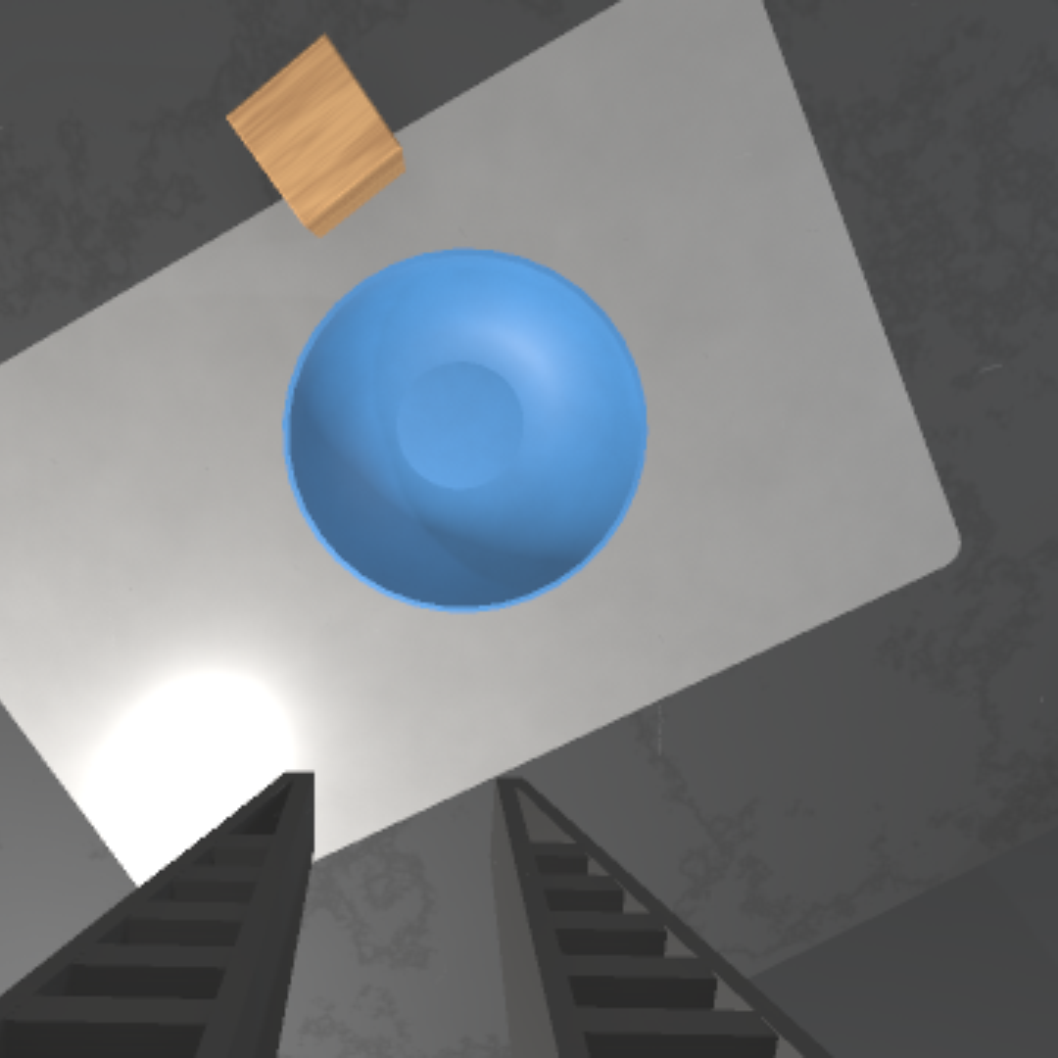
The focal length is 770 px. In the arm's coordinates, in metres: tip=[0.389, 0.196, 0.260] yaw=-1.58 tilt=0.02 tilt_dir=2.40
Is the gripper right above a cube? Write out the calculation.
Cube: at (318, 136)
Going straight down, the gripper lands at: (423, 449)
Gap right in the image ~ -0.050 m
Gap up in the image ~ 0.144 m
Image right, in the arm's axes = (cos(yaw), sin(yaw)) = (cos(-1.58), sin(-1.58)) = (-0.009, -1.000)
Image up, in the arm's axes = (-sin(yaw), cos(yaw)) = (1.000, -0.009)
Move = gap right * image right + gap up * image up = -0.050 * (-0.009, -1.000) + 0.144 * (1.000, -0.009) = (0.144, 0.049) m
New position = tip + move = (0.389, 0.196) + (0.144, 0.049) = (0.533, 0.245) m
Length of the move = sqrt(0.144**2 + 0.049**2) = 0.152 m
Lined up (within 0.02 m)? 0.152 >= 0.02, so no
